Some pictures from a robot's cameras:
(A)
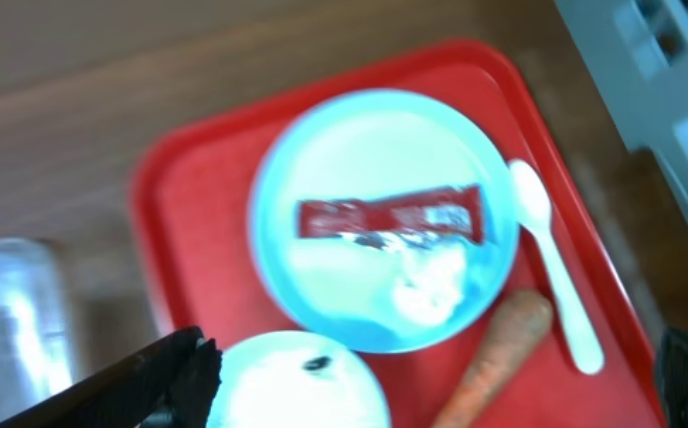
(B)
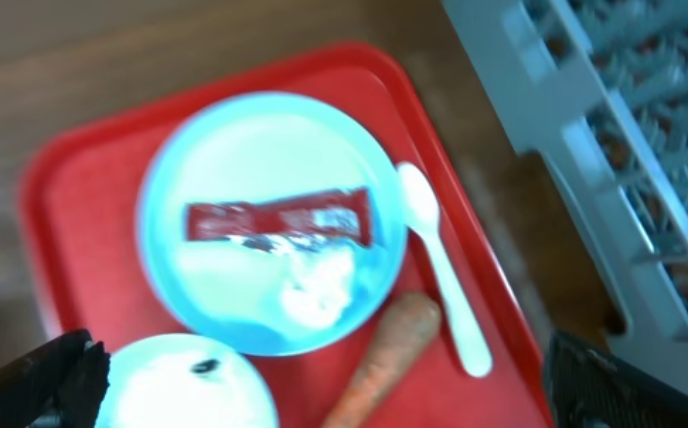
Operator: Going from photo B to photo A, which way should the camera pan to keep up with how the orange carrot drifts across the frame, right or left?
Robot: Right
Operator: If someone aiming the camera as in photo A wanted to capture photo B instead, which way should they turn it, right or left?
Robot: Right
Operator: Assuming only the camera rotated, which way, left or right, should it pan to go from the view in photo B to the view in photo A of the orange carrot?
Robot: Left
